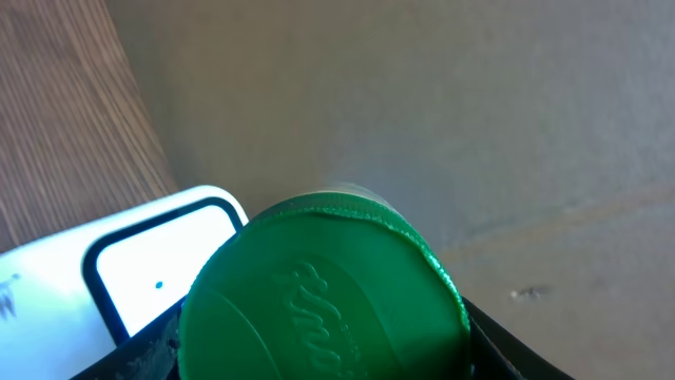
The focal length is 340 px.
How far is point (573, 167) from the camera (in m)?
0.19
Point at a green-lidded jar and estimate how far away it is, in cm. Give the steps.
Position in the image: (324, 301)
Opposite edges: (193, 285), (452, 285)
Size in the image = 452 - 193 = 259 px
True size: about 5.4 cm
Depth = focal length * true size / size in the image = 340 * 5.4 / 259 = 7.1 cm
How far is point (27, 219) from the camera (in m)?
0.19
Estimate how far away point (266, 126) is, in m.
0.28
